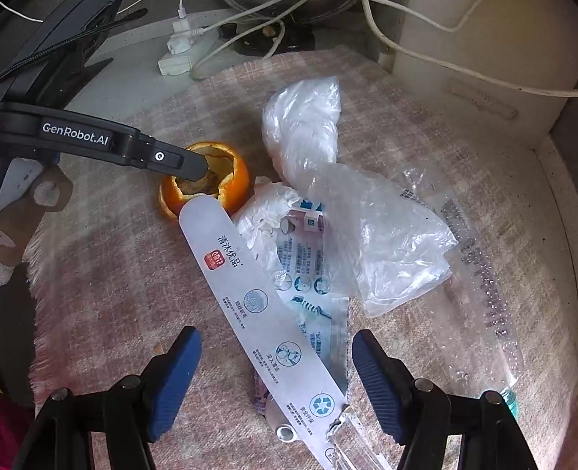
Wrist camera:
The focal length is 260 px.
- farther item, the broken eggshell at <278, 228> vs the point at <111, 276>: Not in view
- depth reading for the white toothbrush package at <264, 318>: 4.9 inches
- far object the point at <419, 101> vs the point at <219, 171>: The point at <419, 101>
